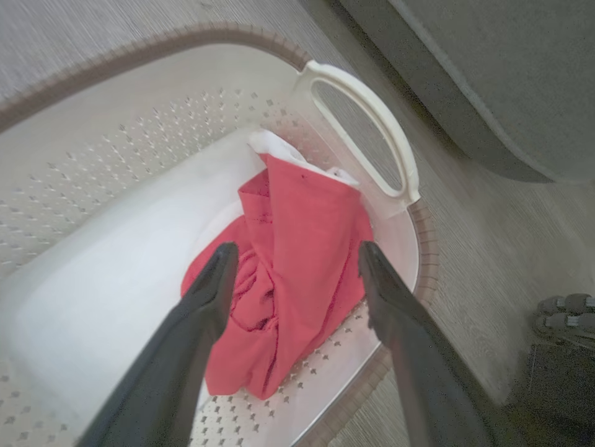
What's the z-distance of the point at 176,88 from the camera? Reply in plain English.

I'd say 208 millimetres.

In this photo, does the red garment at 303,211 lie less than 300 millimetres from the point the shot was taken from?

Yes.

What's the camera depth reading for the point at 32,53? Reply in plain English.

Estimated at 306 millimetres.

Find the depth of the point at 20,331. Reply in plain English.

It's about 214 millimetres away.

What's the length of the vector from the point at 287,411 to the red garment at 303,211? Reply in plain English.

Estimated: 123 millimetres.

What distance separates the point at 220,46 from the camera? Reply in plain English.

Its depth is about 196 millimetres.

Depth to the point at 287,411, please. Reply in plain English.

It's about 187 millimetres away.

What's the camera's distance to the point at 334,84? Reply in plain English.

It's 193 millimetres away.

